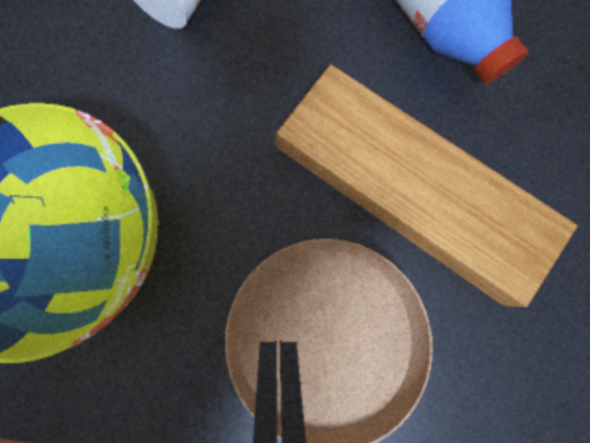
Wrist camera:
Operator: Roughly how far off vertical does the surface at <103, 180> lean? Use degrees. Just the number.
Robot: 46
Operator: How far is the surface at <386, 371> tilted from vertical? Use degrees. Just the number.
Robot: 90
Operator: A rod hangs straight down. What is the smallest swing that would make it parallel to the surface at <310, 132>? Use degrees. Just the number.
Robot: 90
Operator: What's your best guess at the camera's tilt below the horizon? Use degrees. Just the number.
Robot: 79
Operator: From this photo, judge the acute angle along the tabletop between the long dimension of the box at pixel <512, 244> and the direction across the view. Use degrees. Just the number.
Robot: 36
